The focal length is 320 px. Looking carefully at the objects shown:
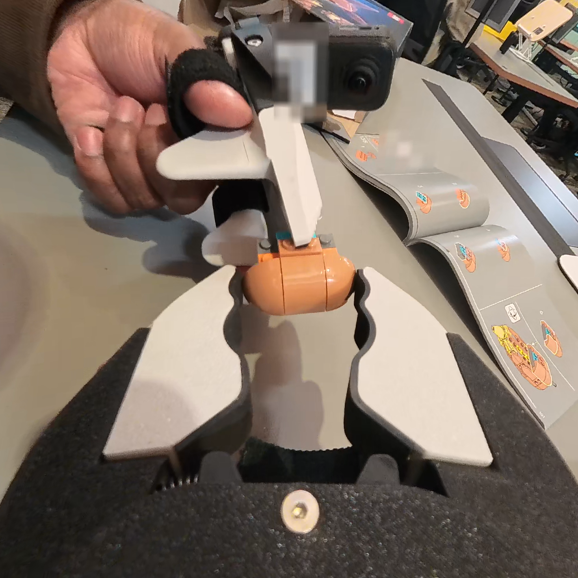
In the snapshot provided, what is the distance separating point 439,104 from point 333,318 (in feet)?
1.874

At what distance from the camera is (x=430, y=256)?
0.305 meters

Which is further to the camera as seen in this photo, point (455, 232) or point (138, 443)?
point (455, 232)

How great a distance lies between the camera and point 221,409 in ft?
0.230

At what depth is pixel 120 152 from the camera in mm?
166

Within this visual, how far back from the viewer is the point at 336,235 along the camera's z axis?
281 millimetres

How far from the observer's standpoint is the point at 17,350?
0.520 ft

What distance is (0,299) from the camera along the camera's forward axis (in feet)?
0.556

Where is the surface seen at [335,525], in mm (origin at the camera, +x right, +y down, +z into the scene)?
(7, 36, 48)

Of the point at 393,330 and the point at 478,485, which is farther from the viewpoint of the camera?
the point at 393,330

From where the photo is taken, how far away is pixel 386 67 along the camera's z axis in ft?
0.634

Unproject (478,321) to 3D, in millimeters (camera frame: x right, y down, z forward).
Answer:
(156, 27, 255)

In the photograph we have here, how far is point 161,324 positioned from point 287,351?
0.117 meters

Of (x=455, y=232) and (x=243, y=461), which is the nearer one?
(x=243, y=461)

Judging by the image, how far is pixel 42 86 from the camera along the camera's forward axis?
0.176 m

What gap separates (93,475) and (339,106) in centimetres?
23.5

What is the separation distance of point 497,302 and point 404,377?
249mm
